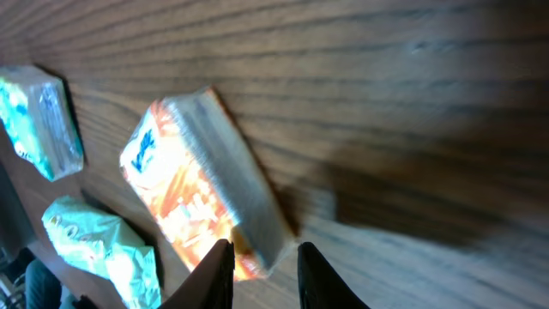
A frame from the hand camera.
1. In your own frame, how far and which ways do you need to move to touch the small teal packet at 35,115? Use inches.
Left by 6.1 inches, then up by 0.7 inches, then forward by 4.0 inches.
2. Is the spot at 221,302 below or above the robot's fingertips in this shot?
Below.
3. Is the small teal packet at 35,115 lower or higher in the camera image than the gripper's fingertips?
Higher.
